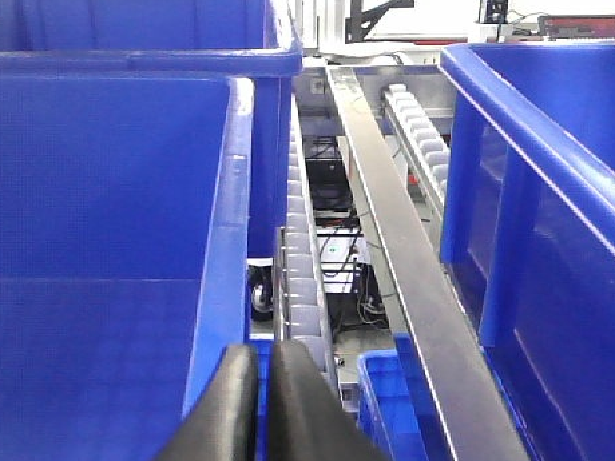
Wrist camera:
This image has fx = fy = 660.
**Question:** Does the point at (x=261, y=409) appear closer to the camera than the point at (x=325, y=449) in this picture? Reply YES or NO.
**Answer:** NO

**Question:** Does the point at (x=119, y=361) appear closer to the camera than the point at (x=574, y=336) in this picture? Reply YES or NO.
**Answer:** NO

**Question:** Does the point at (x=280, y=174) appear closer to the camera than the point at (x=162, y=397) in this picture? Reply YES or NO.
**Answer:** NO

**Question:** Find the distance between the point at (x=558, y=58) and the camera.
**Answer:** Approximately 0.467m

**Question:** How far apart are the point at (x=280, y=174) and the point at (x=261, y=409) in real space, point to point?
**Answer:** Approximately 0.415m

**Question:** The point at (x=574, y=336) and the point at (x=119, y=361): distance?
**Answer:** Approximately 0.259m

